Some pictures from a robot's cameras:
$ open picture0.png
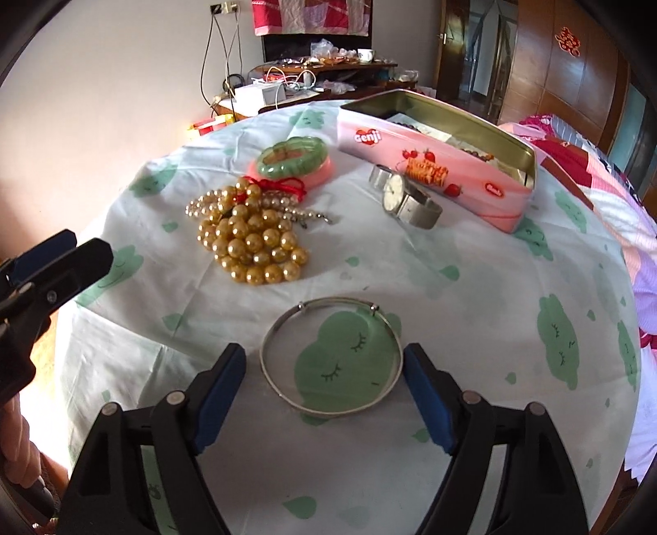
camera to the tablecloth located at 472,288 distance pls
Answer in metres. 0.136 m.
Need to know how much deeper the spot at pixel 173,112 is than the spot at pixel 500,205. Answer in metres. 0.797 m.
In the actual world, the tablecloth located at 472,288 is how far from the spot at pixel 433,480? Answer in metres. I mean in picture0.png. 0.112 m.
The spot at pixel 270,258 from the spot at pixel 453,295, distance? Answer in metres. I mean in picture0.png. 0.110 m.
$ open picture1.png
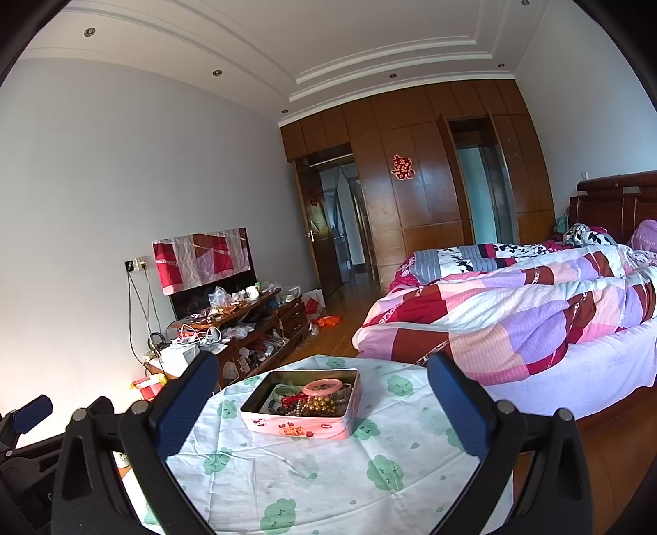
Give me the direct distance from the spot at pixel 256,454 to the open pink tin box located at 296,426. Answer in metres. 0.084 m.
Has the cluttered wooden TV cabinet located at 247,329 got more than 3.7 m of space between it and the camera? No.
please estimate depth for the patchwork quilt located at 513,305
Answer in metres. 0.589 m.
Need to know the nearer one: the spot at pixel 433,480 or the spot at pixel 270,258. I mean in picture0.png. The spot at pixel 433,480.
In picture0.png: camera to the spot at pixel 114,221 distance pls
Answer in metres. 0.159 m.
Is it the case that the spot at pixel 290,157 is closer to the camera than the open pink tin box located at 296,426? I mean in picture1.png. No.
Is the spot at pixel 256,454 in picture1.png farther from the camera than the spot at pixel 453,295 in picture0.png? Yes.
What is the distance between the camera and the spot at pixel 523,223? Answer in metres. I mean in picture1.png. 2.252 m.
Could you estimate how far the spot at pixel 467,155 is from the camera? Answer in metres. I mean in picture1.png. 2.974 m.
